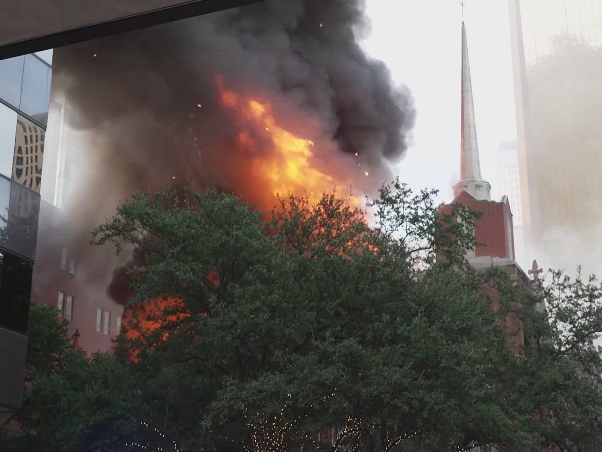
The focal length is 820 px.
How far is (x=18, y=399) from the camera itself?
25951mm

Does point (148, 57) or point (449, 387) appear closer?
point (449, 387)

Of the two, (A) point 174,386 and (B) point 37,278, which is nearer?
(A) point 174,386

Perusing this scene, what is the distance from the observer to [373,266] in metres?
28.5

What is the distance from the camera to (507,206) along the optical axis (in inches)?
3064

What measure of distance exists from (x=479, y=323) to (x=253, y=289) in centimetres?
858

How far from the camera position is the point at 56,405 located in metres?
34.7

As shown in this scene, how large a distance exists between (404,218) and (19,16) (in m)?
27.0

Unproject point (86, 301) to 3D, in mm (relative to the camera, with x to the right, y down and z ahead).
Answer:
(-18674, 6540, 71330)

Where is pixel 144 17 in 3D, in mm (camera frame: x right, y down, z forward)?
(-1217, -1620, 6368)

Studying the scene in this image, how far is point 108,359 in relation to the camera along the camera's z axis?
33252 mm

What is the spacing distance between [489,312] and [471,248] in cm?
303

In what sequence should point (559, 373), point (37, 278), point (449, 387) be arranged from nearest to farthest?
point (449, 387) → point (559, 373) → point (37, 278)

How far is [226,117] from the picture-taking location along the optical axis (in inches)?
2880

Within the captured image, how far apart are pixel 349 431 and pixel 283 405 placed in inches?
137

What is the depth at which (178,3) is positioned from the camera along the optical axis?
19.9ft

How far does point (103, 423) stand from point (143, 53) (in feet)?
171

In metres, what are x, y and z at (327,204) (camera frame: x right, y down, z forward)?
(1.04, -0.85, 31.85)

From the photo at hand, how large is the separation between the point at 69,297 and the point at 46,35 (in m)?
65.3

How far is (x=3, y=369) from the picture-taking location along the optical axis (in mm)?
25073

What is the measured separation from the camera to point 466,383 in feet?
91.6

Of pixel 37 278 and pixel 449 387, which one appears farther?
pixel 37 278

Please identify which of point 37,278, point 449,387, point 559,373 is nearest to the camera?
point 449,387
